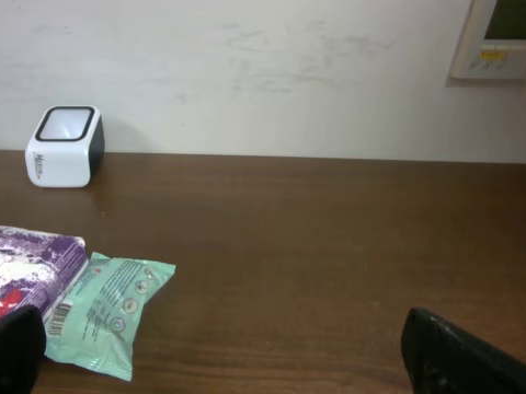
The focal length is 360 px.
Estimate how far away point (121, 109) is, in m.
0.597
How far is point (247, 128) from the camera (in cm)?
60.1
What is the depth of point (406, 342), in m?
0.094
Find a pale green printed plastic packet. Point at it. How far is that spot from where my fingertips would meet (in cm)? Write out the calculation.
Where the fingertips would meet: pixel (218, 326), depth ≈ 9.5 cm
Pale green printed plastic packet: pixel (94, 319), depth ≈ 26.0 cm
Forward = object depth - fingertip depth = 26.0 - 9.5 = 16.5 cm
Right of the fingertips ≈ -9.1 cm
Down from the fingertips ≈ 5.6 cm
Straight-line distance = √(forward² + right² + down²) = √(16.5² + (-9.1)² + 5.6²) = 19.7 cm
